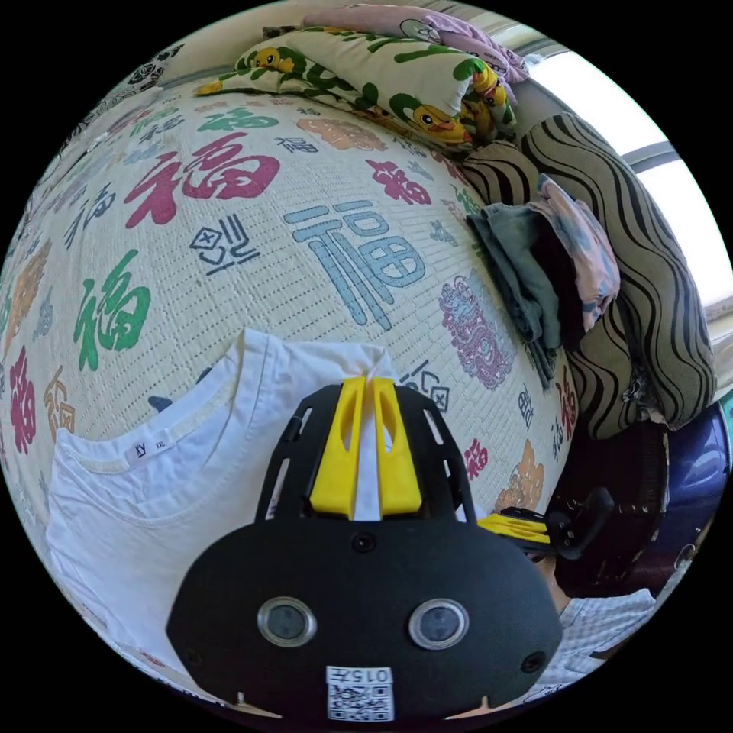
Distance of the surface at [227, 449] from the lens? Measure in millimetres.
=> It's 135 millimetres away.
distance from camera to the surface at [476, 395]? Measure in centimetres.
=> Approximately 25.7 centimetres.
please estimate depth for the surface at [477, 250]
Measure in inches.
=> Estimated at 13.4 inches.
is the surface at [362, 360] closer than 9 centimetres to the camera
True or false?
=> False.
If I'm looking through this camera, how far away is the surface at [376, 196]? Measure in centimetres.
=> Somewhere near 24.9 centimetres.
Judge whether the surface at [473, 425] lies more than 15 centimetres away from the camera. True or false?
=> True.
